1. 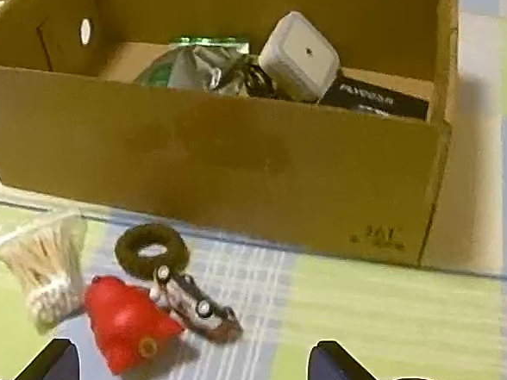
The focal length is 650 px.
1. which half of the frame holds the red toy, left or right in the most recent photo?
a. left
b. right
a
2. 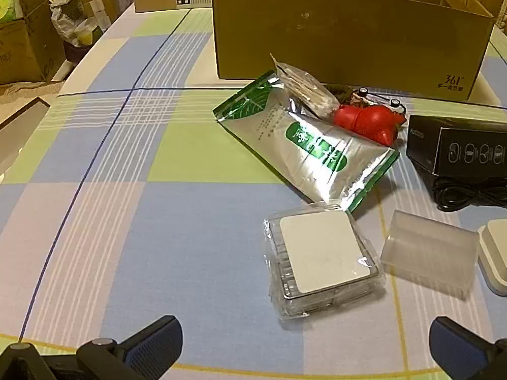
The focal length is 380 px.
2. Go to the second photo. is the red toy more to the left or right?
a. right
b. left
a
